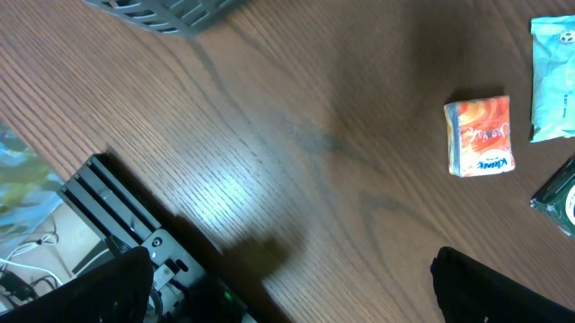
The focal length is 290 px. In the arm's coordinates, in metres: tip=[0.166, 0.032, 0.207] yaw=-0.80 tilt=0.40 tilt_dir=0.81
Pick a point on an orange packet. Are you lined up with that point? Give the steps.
Orange packet: at (478, 117)
Spot straight below the gripper: (291, 182)
Gap right in the image ≈ 0.173 m
Gap up in the image ≈ 0.069 m
Image right, in the arm's axes = (cos(yaw), sin(yaw)) = (cos(-0.80), sin(-0.80)) = (0.697, -0.717)
Image up, in the arm's axes = (-sin(yaw), cos(yaw)) = (0.717, 0.697)
Move = gap right × image right + gap up × image up = 0.173 × (0.697, -0.717) + 0.069 × (0.717, 0.697) = (0.170, -0.076) m
Target = tip + move = (0.166, 0.032) + (0.170, -0.076) = (0.336, -0.044) m
Length of the move = √(0.170² + (-0.076)²) = 0.186 m
Lined up (within 0.02 m)? 0.186 ≥ 0.02, so no
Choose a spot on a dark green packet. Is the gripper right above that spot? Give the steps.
Dark green packet: at (553, 197)
Spot straight below the gripper: (291, 182)
Gap right in the image ≈ 0.261 m
Gap up in the image ≈ -0.008 m
Image right, in the arm's axes = (cos(yaw), sin(yaw)) = (cos(-0.80), sin(-0.80)) = (0.697, -0.717)
Image up, in the arm's axes = (-sin(yaw), cos(yaw)) = (0.717, 0.697)
Move = gap right × image right + gap up × image up = 0.261 × (0.697, -0.717) + (-0.008) × (0.717, 0.697) = (0.176, -0.193) m
Target = tip + move = (0.166, 0.032) + (0.176, -0.193) = (0.342, -0.161) m
Length of the move = √(0.176² + (-0.193)²) = 0.261 m
Lined up (within 0.02 m)? 0.261 ≥ 0.02, so no
